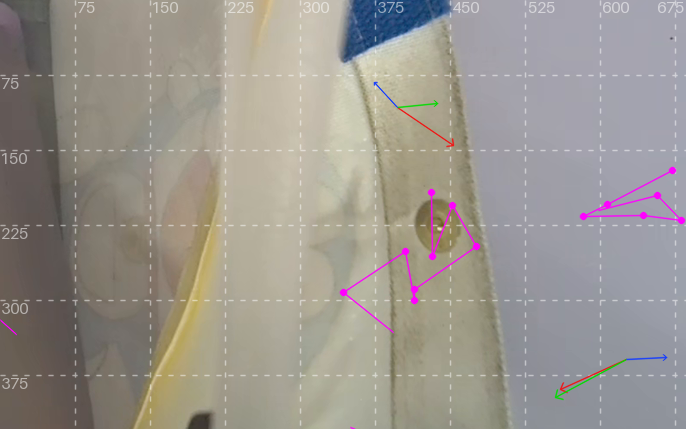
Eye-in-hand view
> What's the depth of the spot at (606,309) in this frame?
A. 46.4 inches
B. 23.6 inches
B
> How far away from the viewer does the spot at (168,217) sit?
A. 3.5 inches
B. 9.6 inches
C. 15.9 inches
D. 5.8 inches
B
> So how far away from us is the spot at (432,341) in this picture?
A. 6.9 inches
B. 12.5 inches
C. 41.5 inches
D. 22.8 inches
A
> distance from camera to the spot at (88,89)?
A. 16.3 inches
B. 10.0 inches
B
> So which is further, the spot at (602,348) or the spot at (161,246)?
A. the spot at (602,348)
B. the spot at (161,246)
A
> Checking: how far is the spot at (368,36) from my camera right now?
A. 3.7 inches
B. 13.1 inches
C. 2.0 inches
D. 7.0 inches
D
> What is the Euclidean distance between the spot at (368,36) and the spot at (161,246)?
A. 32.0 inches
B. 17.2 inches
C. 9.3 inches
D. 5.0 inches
D
